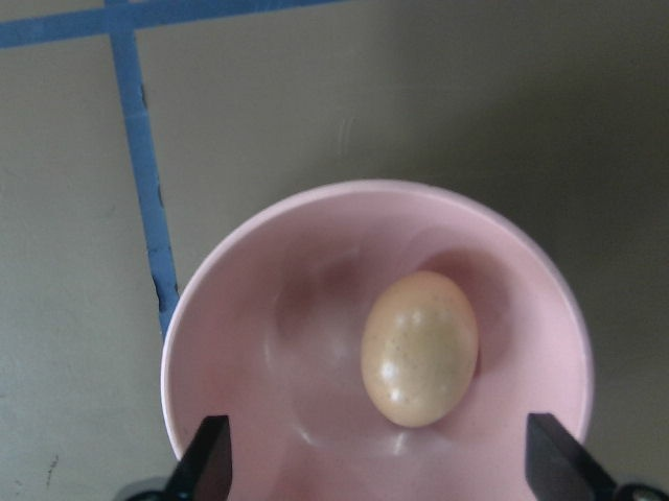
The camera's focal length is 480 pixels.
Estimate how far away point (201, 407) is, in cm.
16.6
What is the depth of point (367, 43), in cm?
18.4
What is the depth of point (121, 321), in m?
0.207
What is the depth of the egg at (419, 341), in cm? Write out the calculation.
Actual size ≈ 5.6 cm
Edge pixels: (419, 271), (419, 426)
Size in pixels = 426 - 271 = 155 px
Depth = focal length × actual size / size in pixels = 480 × 5.6 / 155 = 17.3 cm
